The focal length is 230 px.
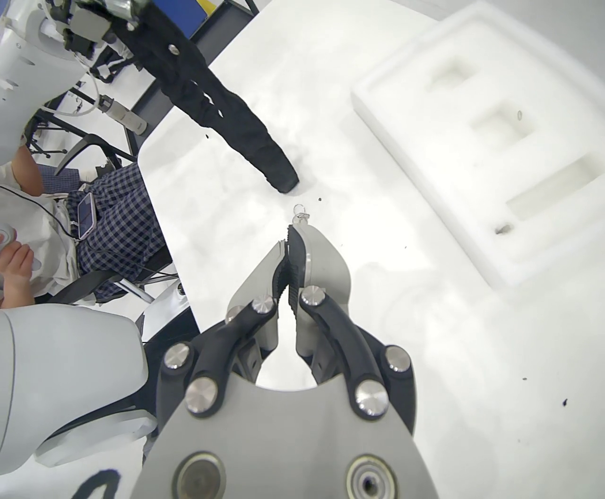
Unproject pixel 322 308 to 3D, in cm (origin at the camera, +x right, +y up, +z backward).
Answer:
(1.0, -2.3, -7.9)

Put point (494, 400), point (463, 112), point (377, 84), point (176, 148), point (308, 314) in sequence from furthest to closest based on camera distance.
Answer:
1. point (176, 148)
2. point (377, 84)
3. point (463, 112)
4. point (494, 400)
5. point (308, 314)

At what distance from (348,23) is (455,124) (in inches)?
11.69

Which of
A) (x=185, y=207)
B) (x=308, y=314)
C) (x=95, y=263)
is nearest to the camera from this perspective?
(x=308, y=314)

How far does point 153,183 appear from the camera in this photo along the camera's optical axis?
20.76 inches

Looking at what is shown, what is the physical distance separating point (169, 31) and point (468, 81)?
0.318m

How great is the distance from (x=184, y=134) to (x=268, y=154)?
342 millimetres

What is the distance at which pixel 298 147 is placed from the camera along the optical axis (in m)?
0.371

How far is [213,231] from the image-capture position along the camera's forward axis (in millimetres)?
415

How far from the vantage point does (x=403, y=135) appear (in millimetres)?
265

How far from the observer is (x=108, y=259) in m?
0.641

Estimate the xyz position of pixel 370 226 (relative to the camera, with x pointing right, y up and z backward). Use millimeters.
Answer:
(103, 22, -298)

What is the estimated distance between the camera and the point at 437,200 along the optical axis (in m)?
0.246

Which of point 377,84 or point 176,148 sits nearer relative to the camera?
point 377,84

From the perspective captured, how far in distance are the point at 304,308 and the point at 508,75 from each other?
0.354m

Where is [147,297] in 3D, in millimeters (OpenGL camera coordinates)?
(-531, -197, -817)

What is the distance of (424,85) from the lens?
0.872ft

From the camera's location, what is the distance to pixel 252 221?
1.254 ft

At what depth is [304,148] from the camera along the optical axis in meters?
0.366

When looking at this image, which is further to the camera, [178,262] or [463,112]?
[178,262]

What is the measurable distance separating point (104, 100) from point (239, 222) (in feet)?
3.220

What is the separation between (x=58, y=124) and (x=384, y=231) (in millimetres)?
1099

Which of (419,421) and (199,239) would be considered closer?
(419,421)
